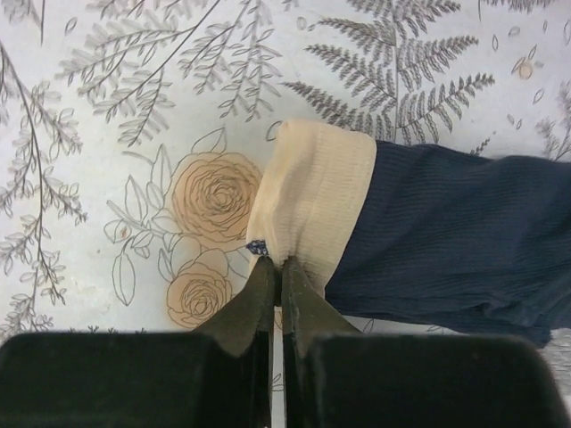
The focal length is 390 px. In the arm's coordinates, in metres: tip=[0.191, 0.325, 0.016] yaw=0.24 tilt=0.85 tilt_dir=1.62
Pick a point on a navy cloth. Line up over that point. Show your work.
Navy cloth: at (501, 245)
Where the gripper would land: (272, 259)
Error right in the picture ≈ 0.097 m
Error up in the picture ≈ 0.004 m
Picture right, in the arm's axes = (cos(yaw), sin(yaw)) = (cos(0.24), sin(0.24)) = (0.971, 0.238)
Picture up, in the arm's axes = (-sin(yaw), cos(yaw)) = (-0.238, 0.971)
Move = error right × picture right + error up × picture up = 0.097 × (0.971, 0.238) + 0.004 × (-0.238, 0.971) = (0.093, 0.027) m
Target = tip + move = (0.191, 0.325) + (0.093, 0.027) = (0.284, 0.352) m
Distance to move = √(0.093² + 0.027²) = 0.097 m
Lined up before the move (within 0.02 m)? 0.097 ≥ 0.02, so no
